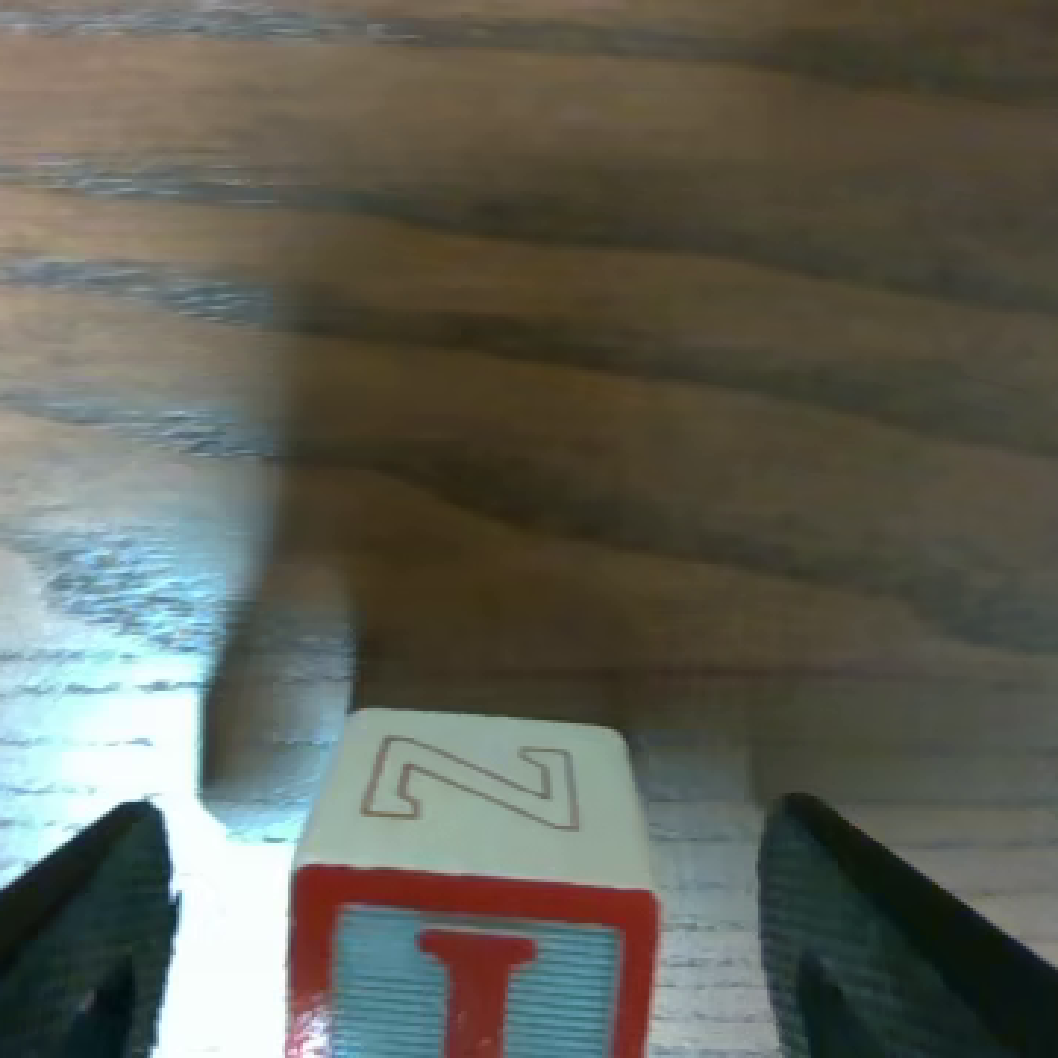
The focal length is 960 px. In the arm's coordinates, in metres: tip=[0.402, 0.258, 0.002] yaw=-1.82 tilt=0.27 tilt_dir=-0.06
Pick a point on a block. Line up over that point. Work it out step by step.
Block: pixel (477, 915)
Going straight down, the gripper lands at: (450, 874)
Offset right in the picture: about 0.003 m
Offset up in the picture: about 0.008 m (as if seen from straight overhead; perspective puts the point's pixel below the landing spot)
Picture right, in the arm's axes = (cos(yaw), sin(yaw)) = (cos(-1.82), sin(-1.82)) = (-0.247, -0.969)
Picture up, in the arm's axes = (-sin(yaw), cos(yaw)) = (0.969, -0.247)
Move = offset right * picture right + offset up * picture up = 0.003 * (-0.247, -0.969) + 0.008 * (0.969, -0.247) = (0.007, -0.005) m
Goal = tip + move = (0.402, 0.258) + (0.007, -0.005) = (0.409, 0.253) m
Distance to move = sqrt(0.007^2 + (-0.005)^2) = 0.009 m
Lined up before moving (within 0.02 m)? 0.009 < 0.02, so yes
